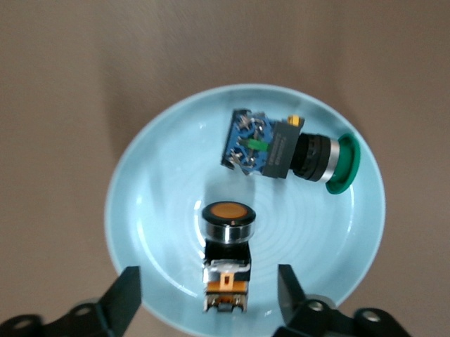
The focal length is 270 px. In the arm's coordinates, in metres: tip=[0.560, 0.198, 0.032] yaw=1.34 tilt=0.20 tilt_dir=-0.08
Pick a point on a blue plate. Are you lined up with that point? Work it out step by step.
Blue plate: at (155, 210)
Going straight down, the gripper lands at: (210, 272)
Gap right in the picture: about -0.038 m
Gap up in the picture: about 0.026 m
Picture right, in the arm's axes = (cos(yaw), sin(yaw)) = (cos(1.34), sin(1.34)) = (0.229, 0.973)
Picture up, in the arm's axes = (-sin(yaw), cos(yaw)) = (-0.973, 0.229)
Move = gap right * picture right + gap up * picture up = -0.038 * (0.229, 0.973) + 0.026 * (-0.973, 0.229) = (-0.034, -0.031) m
Goal = tip + move = (0.560, 0.198) + (-0.034, -0.031) = (0.526, 0.167) m
Distance to move = sqrt((-0.034)^2 + (-0.031)^2) = 0.046 m
Lined up (within 0.02 m)? 0.046 >= 0.02, so no
